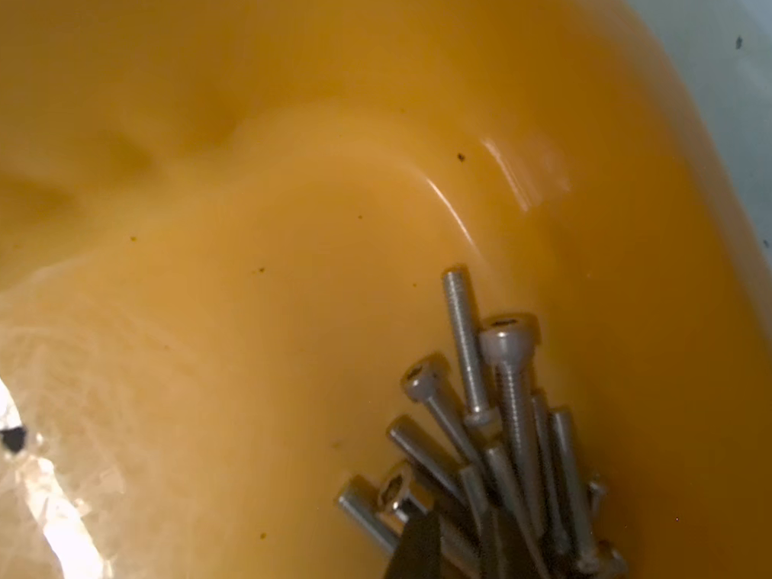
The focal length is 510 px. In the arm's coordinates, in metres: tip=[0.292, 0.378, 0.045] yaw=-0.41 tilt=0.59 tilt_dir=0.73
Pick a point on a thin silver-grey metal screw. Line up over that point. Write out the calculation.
Thin silver-grey metal screw: pixel (564, 435)
Going straight down, the gripper lands at: (421, 483)
Offset right in the picture ~ 0.034 m
Offset up in the picture ~ 0.009 m
Picture right, in the arm's axes = (cos(yaw), sin(yaw)) = (cos(-0.41), sin(-0.41)) = (0.917, -0.399)
Picture up, in the arm's axes = (-sin(yaw), cos(yaw)) = (0.399, 0.917)
Move = offset right * picture right + offset up * picture up = 0.034 * (0.917, -0.399) + 0.009 * (0.399, 0.917) = (0.035, -0.005) m
Target = tip + move = (0.292, 0.378) + (0.035, -0.005) = (0.327, 0.373) m
Distance to move = sqrt(0.035**2 + (-0.005)**2) = 0.035 m
Lined up to begin with (within 0.02 m)? 0.035 >= 0.02, so no
